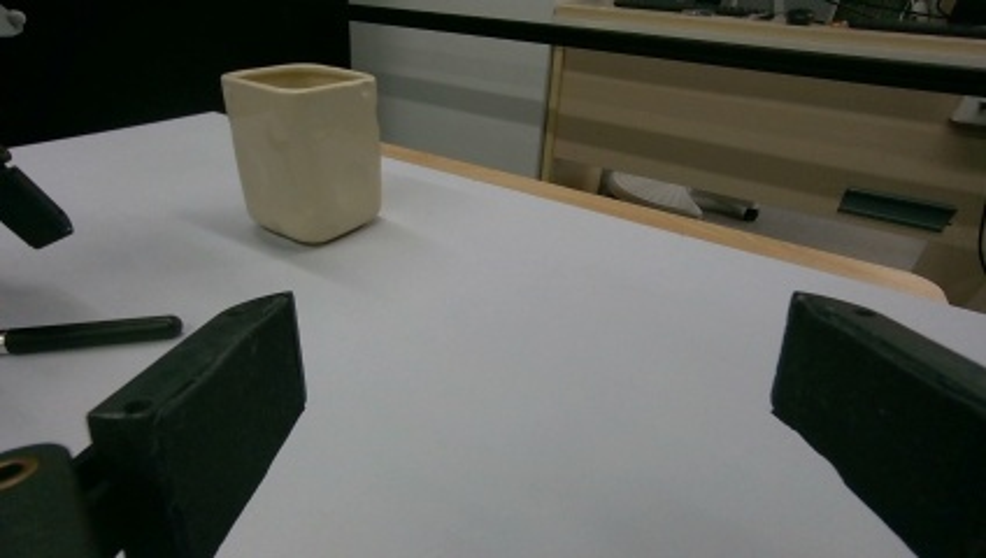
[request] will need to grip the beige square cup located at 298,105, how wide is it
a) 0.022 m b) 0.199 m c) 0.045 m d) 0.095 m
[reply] d)
